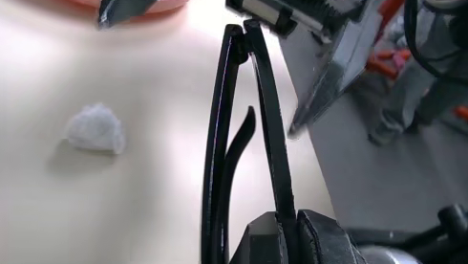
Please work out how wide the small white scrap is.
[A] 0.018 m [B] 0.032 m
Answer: [B] 0.032 m
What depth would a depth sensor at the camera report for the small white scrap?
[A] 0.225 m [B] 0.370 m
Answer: [A] 0.225 m
